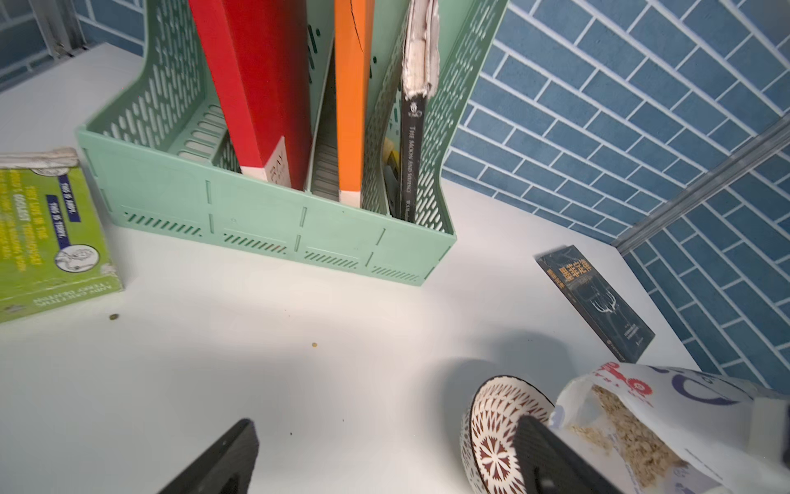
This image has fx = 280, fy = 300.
Query: Looking at the picture, is the bowl seen at (508, 398) down or up from the green book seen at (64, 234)? Just say which.
A: down
B: up
Result: A
Query: Which horizontal direction does the green book take toward the bowl seen at (508, 398) in this image, right or left?
A: right
B: left
Result: A
Query: Is 0.2 m of forward travel enough to carry the fingertips beyond the point where they line up with the bowl seen at (508, 398)?
A: No
B: Yes
Result: B
